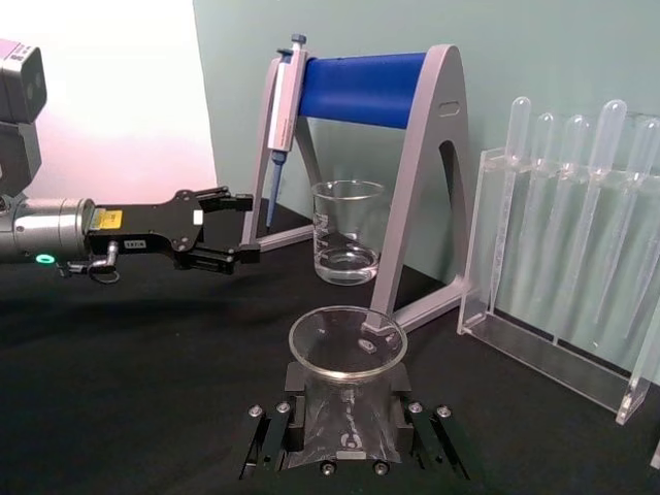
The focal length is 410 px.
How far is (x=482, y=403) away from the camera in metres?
0.327

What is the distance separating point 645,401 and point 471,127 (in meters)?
0.293

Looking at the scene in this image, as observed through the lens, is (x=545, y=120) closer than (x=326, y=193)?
Yes

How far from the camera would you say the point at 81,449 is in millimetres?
294

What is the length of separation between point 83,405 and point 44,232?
147mm

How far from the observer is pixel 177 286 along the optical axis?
51.3 cm

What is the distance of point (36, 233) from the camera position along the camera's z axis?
330mm

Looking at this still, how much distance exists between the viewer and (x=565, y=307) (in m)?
0.389

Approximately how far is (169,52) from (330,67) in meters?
0.641

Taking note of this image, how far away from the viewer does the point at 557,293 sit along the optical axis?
0.394 metres

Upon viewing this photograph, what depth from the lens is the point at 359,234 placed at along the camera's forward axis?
1.617 ft

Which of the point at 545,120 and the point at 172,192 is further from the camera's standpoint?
the point at 172,192

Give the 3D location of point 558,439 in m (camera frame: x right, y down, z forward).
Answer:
(0.169, 0.140, 0.294)

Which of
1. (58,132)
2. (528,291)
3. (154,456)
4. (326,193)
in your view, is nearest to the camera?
(154,456)

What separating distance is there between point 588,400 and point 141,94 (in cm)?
99.3

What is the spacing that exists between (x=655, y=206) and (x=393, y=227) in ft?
0.663

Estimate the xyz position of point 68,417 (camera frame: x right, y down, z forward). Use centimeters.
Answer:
(-20.7, 13.6, 32.1)

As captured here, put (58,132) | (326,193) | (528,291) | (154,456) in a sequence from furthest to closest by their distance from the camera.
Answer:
(58,132) → (326,193) → (528,291) → (154,456)

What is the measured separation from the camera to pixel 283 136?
494 mm

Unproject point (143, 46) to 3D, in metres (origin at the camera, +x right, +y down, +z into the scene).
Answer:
(-0.407, -0.446, 0.893)

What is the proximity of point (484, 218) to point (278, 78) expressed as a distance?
0.288 metres

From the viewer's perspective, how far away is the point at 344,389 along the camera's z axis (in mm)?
147

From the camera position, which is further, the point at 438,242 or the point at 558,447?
the point at 438,242
